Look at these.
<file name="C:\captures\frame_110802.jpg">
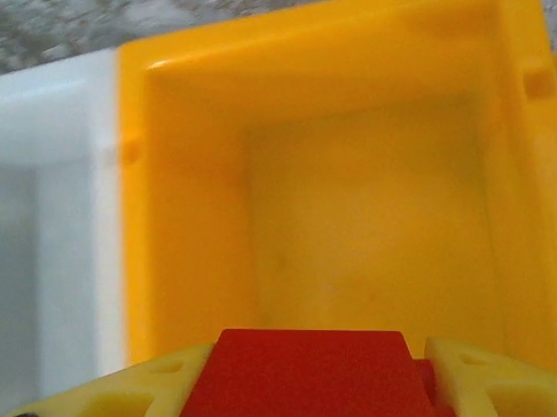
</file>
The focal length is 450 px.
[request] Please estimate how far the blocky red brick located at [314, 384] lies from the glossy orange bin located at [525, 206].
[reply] ~2.9 inches
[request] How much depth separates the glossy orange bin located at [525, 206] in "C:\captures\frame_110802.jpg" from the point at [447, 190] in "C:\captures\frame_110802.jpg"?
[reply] ~2.7 inches
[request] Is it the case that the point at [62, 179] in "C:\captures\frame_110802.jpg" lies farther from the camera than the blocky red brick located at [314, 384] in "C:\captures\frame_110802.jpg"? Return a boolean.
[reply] true
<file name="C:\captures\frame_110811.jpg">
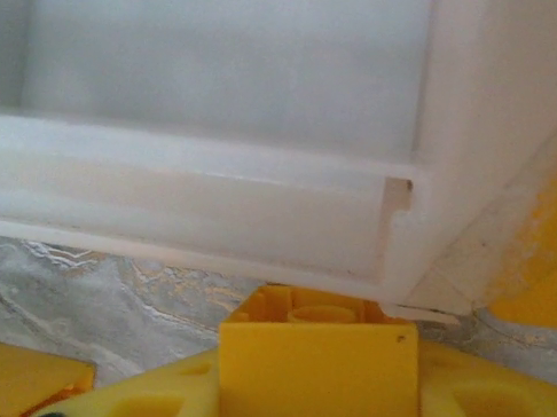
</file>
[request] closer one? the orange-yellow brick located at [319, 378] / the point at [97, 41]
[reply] the orange-yellow brick located at [319, 378]
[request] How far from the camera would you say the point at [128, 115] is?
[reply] ~4.4 inches
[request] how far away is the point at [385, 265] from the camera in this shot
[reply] ~2.3 inches
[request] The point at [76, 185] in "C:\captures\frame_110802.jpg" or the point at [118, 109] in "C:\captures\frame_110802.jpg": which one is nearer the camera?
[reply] the point at [118, 109] in "C:\captures\frame_110802.jpg"
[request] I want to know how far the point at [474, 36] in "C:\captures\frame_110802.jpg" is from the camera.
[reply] ~4.8 inches
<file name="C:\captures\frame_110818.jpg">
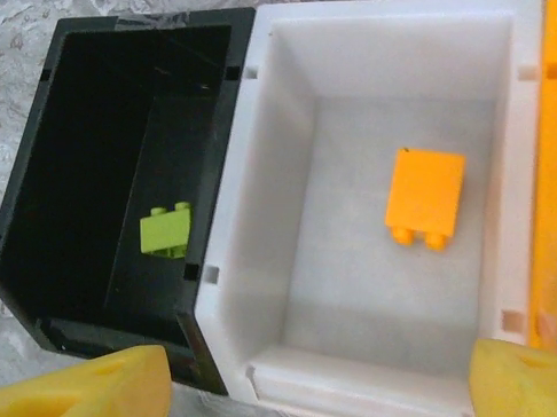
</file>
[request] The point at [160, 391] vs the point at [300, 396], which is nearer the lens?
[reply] the point at [160, 391]
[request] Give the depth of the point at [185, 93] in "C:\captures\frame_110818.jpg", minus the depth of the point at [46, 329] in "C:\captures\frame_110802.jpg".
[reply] 2.5 inches
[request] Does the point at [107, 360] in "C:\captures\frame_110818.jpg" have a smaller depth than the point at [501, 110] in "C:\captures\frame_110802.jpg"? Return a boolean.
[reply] true
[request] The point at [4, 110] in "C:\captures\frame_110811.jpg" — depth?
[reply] ~4.4 inches
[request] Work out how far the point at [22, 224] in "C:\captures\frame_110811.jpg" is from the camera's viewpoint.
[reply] ~3.2 inches
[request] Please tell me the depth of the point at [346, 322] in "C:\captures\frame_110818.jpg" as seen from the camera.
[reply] ~9.2 inches
